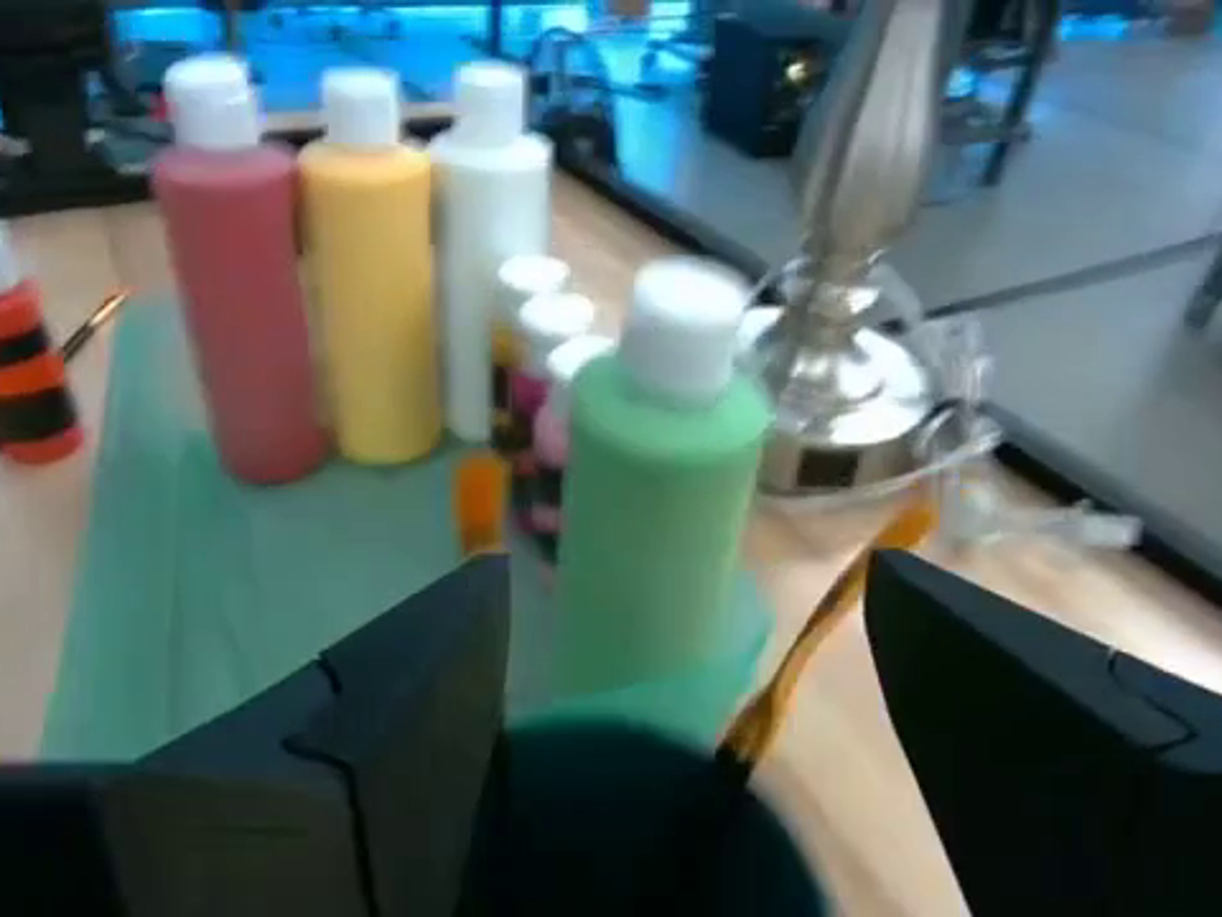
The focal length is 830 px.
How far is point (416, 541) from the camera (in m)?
0.345
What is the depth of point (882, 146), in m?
0.337
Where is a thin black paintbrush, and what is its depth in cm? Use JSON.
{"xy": [92, 322], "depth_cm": 45.1}
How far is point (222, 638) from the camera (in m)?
0.296
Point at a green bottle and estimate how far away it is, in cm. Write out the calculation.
Pixel: (670, 411)
Edge pixels: (565, 471), (753, 485)
Size in the image = √((753 − 565)² + (485 − 471)²) = 189 px
Physical size ≈ 4.6 cm
Depth = focal length × physical size ÷ size in the image = 830 × 4.6 ÷ 189 = 20.2 cm
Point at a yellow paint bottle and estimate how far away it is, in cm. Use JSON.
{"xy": [365, 174], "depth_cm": 29.9}
